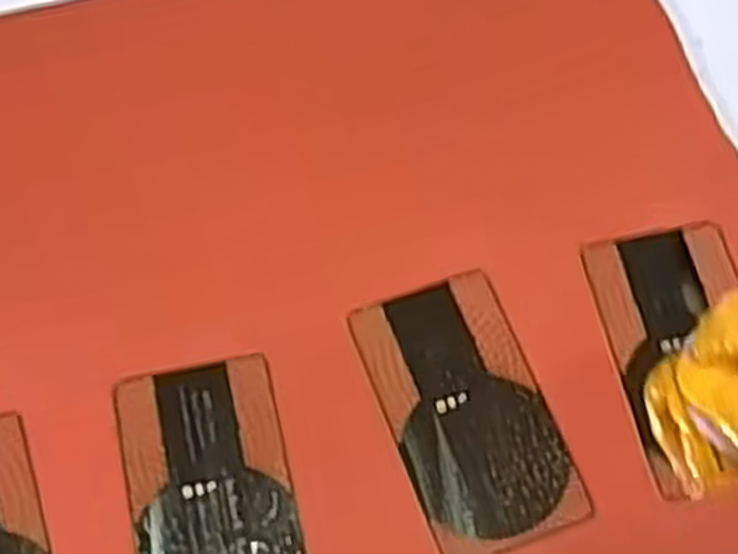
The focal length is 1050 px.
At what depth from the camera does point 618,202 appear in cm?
35.7

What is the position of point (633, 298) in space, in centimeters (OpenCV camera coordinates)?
(8.5, 0.7, 34.3)

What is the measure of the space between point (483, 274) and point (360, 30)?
0.124 metres

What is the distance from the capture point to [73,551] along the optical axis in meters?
0.300

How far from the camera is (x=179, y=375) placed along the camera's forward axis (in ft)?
1.066

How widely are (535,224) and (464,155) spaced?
0.039m

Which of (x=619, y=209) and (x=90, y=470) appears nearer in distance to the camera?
(x=90, y=470)

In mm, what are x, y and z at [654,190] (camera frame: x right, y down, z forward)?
(96, -29, 359)

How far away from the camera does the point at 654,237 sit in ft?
1.155

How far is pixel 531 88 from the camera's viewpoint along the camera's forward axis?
0.387m

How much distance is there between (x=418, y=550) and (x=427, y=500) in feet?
0.049

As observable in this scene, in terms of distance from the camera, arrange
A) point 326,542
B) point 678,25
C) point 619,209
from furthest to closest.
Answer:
point 678,25, point 619,209, point 326,542

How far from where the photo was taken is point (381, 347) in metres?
0.332

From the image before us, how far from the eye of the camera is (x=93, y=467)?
31.1 cm

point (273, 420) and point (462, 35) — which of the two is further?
point (462, 35)

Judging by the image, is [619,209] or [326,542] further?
[619,209]

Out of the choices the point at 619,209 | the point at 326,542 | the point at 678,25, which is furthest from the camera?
the point at 678,25

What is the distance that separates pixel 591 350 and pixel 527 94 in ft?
0.341

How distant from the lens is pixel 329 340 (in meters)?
0.331

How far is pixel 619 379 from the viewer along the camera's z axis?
1.088 feet

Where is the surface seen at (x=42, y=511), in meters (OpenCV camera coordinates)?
(-0.096, 0.069, 0.305)

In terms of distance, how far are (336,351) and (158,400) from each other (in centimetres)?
5.7
